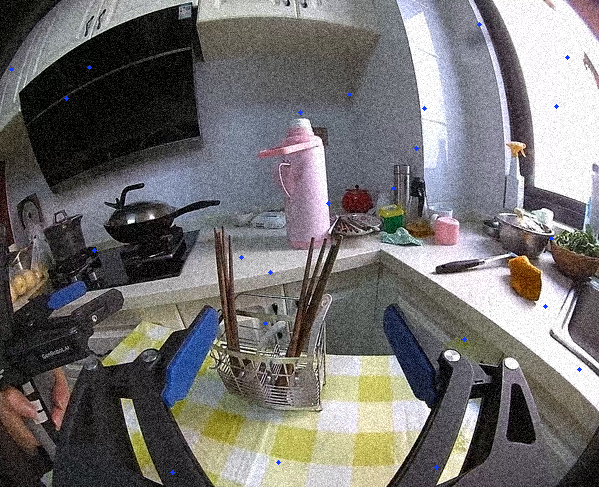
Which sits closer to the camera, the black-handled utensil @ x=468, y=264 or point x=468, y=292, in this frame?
point x=468, y=292

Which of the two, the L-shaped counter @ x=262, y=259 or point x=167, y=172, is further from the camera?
point x=167, y=172

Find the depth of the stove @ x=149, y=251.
26 inches

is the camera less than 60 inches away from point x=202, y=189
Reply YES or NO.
YES

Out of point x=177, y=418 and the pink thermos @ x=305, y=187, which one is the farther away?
the pink thermos @ x=305, y=187

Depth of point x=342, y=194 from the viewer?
46 inches

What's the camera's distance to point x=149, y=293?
19 inches

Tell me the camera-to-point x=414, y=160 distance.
28 inches

